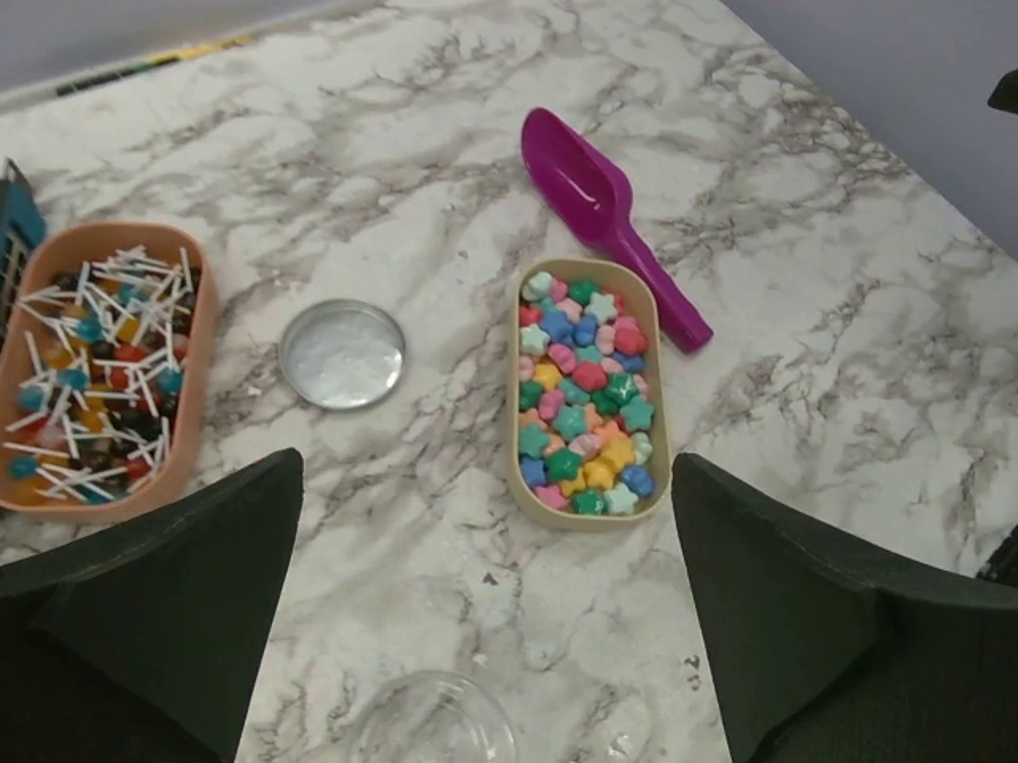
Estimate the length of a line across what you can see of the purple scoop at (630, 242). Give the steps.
Real size ≈ 22.8 cm
Edge pixels: (528, 116), (708, 338)
Size in pixels = √((708 - 528)² + (338 - 116)²) = 286 px
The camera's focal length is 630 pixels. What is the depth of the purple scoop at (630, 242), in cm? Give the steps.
Depth = focal length × real size / size in pixels = 630 × 22.8 / 286 = 50.2 cm
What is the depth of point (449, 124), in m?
0.544
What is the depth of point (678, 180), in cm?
56.2
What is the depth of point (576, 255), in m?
0.506
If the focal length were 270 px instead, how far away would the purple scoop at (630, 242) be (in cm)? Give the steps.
Depth = focal length × real size / size in pixels = 270 × 22.8 / 286 = 21.5 cm
